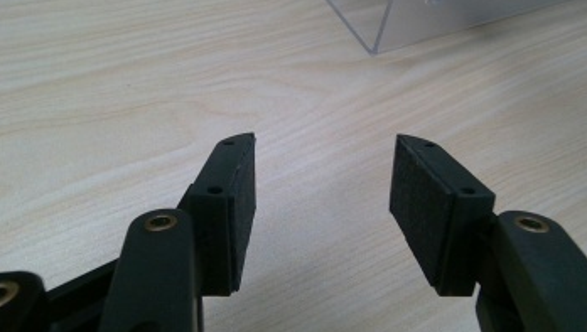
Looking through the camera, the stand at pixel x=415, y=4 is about 7.1 inches away.
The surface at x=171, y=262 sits 2.5 inches from the camera.
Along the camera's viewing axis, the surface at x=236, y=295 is 5.2 inches out.
